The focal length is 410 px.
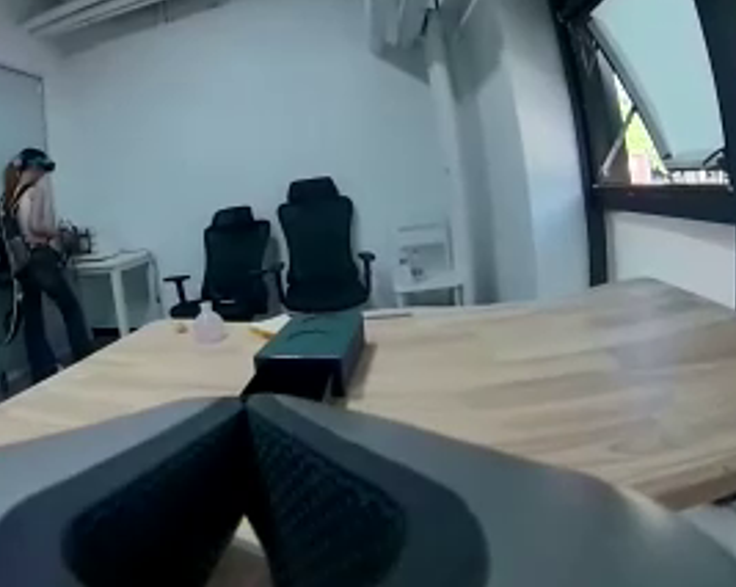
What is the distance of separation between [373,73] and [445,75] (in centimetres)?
68.1

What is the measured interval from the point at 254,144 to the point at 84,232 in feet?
4.758

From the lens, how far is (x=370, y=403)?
669 mm

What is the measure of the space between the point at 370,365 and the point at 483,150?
208.1 centimetres

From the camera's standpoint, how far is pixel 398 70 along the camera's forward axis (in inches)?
107.51

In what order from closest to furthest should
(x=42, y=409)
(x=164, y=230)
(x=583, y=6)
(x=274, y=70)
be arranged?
(x=42, y=409), (x=583, y=6), (x=274, y=70), (x=164, y=230)

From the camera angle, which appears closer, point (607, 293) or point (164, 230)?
point (607, 293)

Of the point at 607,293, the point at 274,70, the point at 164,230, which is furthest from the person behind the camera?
the point at 164,230

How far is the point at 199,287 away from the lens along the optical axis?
3.072 meters

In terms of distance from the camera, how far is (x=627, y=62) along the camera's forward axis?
5.145ft

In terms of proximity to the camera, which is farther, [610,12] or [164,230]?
[164,230]

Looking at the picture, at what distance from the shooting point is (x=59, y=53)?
2.561 meters

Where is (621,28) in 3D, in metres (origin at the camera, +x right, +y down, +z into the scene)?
(1.120, -1.002, 1.470)

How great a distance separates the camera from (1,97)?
207.1 centimetres

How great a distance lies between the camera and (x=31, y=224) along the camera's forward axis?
206.3 cm

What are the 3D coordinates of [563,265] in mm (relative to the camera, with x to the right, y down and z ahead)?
(890, -99, 1924)

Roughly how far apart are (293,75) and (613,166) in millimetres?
2140

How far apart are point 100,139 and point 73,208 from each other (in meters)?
0.662

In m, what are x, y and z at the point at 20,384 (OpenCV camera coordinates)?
(-2.300, 0.765, 2.268)

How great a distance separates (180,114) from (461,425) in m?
3.058

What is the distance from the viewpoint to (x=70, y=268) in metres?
2.393

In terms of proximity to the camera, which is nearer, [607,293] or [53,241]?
[607,293]

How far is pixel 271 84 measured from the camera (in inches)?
107.19
